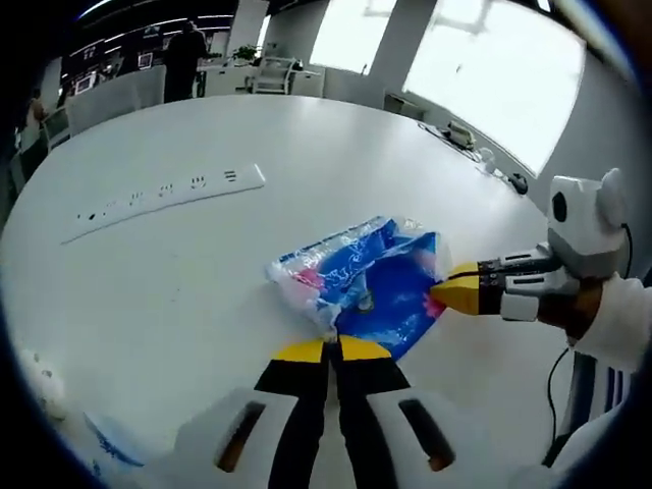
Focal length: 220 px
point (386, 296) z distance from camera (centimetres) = 15.0
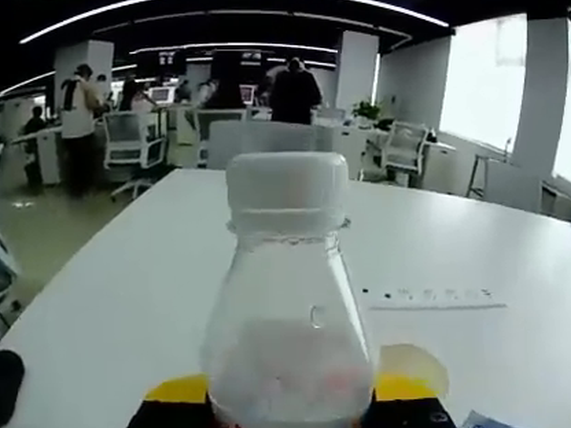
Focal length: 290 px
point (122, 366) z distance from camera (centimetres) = 23.0
